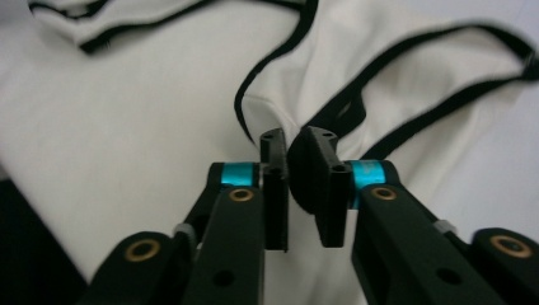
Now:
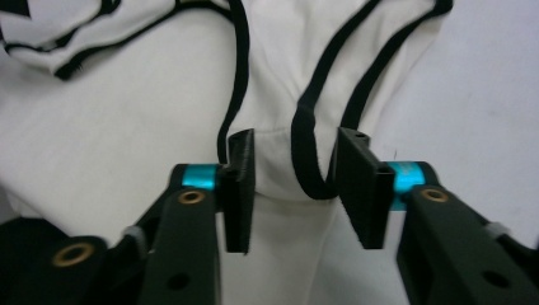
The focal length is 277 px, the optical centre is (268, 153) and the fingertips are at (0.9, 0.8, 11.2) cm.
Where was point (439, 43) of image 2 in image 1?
[511, 117]
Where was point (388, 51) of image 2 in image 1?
[455, 102]
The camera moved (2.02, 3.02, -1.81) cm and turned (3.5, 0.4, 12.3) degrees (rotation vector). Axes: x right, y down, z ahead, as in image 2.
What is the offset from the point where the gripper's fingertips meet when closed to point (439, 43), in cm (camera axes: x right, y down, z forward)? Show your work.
Same point in image 1: (511, 117)
Lens distortion: small
Without the rotation = (511, 117) rotated by (-3.5, -0.4, -12.3) degrees = (494, 84)
Shift in x = 494 - 439 = 55 px
Pixels from centre = 494 - 268 = 226 px
Depth = (focal length · move right - pixels from centre · move ahead) / shift = (277 · 2.02 - 226 · (-1.81)) / 55 = (559.54 - (-409.06)) / 55 = 968.6 / 55 = 17.6 cm
Right of the camera = (x - centre x) · depth / focal length = (439 - 268) · 17.6 / 277 = 10.9 cm
Down from the camera = (y - centre y) · depth / focal length = (43 - 153) · 17.6 / 277 = -7.0 cm
Offset = (right, down, depth) - fingertips = (10.9, -7.0, 17.6) - (0.9, 0.8, 11.2) = (10.0, -7.8, 6.4) cm
If I closed now, would that point be between the fingertips? no
